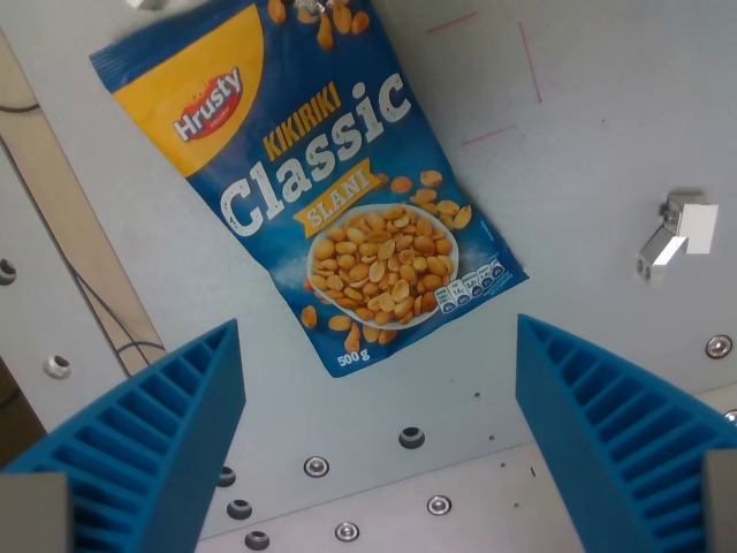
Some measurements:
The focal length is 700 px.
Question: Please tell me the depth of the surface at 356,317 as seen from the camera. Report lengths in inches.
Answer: 17.0 inches.

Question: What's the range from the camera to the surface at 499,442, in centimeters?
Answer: 49.8 centimeters.

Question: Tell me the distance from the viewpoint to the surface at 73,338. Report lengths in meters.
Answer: 0.458 meters.

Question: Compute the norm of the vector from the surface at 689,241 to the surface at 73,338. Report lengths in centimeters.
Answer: 38.8 centimeters.

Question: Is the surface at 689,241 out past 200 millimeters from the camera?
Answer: Yes.

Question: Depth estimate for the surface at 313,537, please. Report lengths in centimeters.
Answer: 53.0 centimeters.

